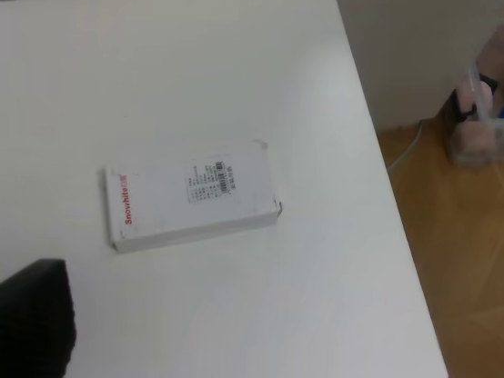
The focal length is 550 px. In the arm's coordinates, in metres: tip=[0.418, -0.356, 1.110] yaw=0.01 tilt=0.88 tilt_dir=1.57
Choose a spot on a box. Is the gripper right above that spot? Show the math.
Box: at (209, 192)
Going straight down, the gripper lands: below the image
Gap right in the image ≈ -0.075 m
Gap up in the image ≈ 0.190 m
Image right, in the arm's axes = (cos(yaw), sin(yaw)) = (cos(0.01), sin(0.01)) = (1.000, 0.010)
Image up, in the arm's axes = (-sin(yaw), cos(yaw)) = (-0.010, 1.000)
Move = gap right × image right + gap up × image up = -0.075 × (1.000, 0.010) + 0.190 × (-0.010, 1.000) = (-0.077, 0.189) m
New position = tip + move = (0.418, -0.356) + (-0.077, 0.189) = (0.341, -0.167) m
Length of the move = √((-0.077)² + 0.189²) = 0.204 m
Lined up (within 0.02 m)? 0.204 ≥ 0.02, so no
